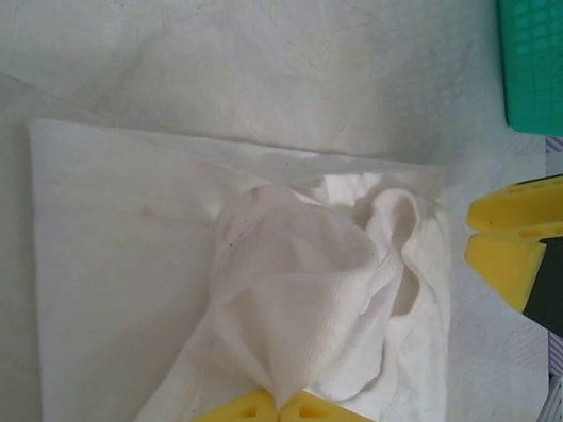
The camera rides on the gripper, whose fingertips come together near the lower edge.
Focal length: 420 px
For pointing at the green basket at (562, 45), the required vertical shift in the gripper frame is up.
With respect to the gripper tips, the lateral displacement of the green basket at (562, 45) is 230 millimetres to the right.
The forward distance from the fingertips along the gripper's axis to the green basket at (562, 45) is 305 millimetres.
